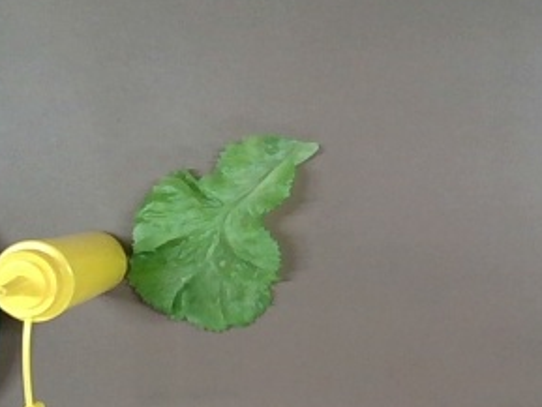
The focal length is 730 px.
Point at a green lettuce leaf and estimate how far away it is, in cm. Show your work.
Pixel: (205, 254)
Endpoints: (185, 320), (239, 141)
Span in the image = √((239 - 185)² + (320 - 141)²) = 187 px
Real span ≈ 14.1 cm
Distance from the camera = focal length × real span / span in the image = 730 × 14.1 / 187 = 55.0 cm
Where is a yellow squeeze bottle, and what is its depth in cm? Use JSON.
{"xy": [51, 276], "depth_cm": 40.9}
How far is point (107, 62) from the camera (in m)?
0.53
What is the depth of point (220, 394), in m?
0.57
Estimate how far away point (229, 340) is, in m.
0.57
